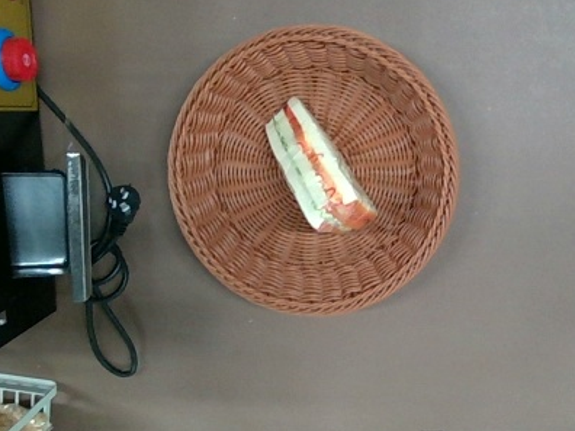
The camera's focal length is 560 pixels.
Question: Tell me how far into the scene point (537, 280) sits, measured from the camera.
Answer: It's 60.7 cm away.

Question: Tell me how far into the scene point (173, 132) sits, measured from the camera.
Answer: It's 58.0 cm away.

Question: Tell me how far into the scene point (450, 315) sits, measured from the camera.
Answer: It's 62.5 cm away.

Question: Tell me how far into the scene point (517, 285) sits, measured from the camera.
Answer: It's 61.0 cm away.

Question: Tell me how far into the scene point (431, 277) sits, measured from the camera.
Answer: It's 62.0 cm away.

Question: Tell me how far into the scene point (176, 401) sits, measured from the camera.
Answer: It's 68.5 cm away.

